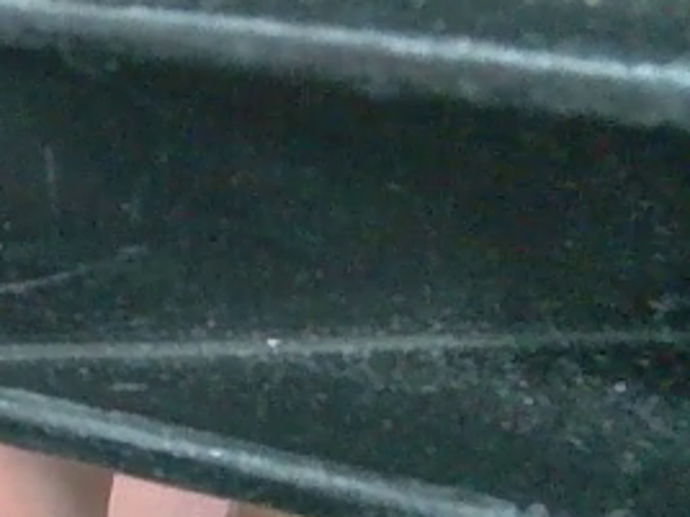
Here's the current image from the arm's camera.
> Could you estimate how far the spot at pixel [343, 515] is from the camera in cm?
5.6
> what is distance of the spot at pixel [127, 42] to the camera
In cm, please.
4.5
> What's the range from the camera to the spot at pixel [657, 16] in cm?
4.5
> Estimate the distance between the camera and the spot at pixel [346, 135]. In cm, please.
5.0
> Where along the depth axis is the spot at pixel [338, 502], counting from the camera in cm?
5.5
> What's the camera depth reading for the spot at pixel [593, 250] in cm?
5.4
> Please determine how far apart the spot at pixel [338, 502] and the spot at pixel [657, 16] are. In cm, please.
2.6
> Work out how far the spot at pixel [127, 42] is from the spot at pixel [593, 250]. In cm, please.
2.4
